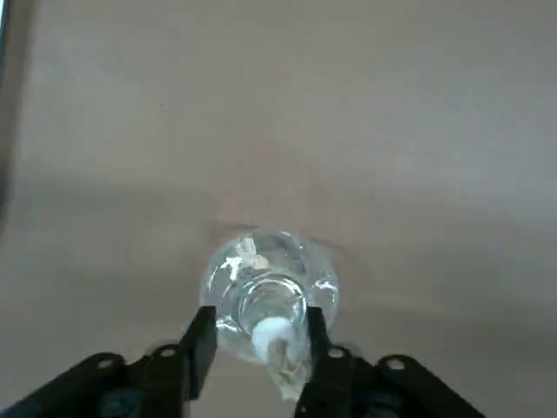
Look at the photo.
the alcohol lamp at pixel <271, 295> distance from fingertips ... 1.4 cm
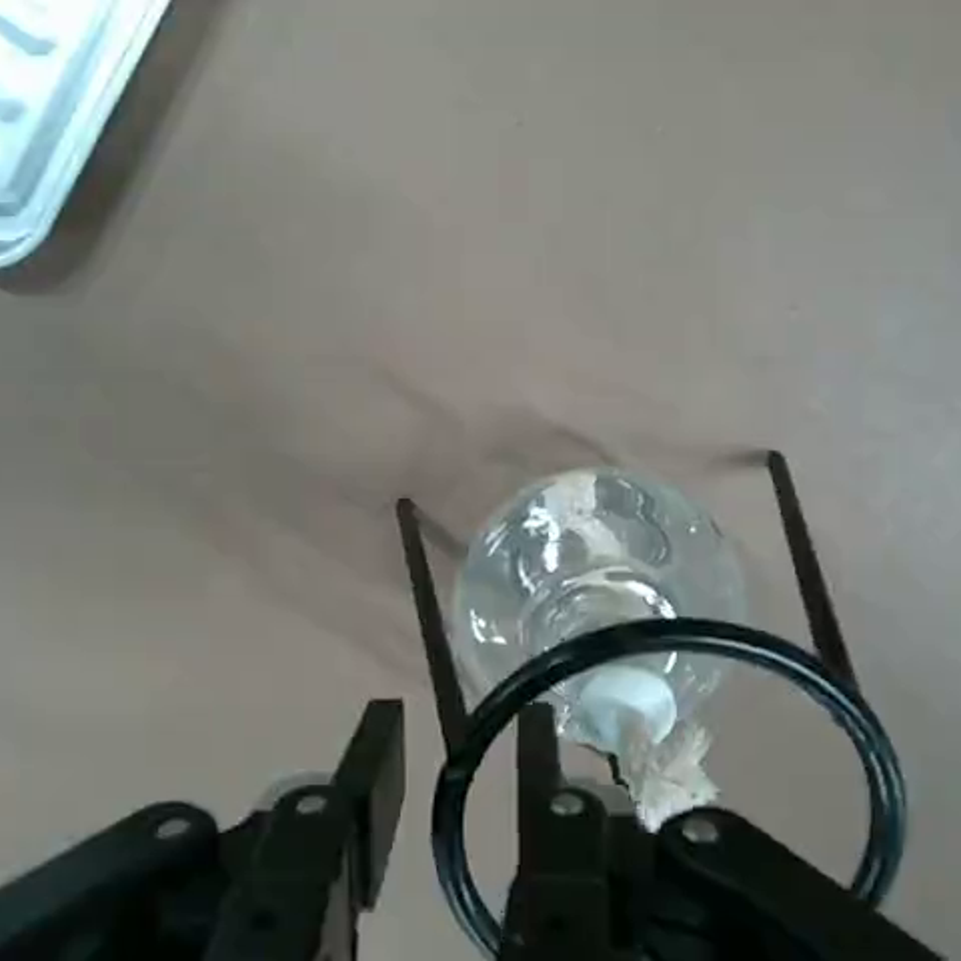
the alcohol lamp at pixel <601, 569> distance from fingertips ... 8.2 cm
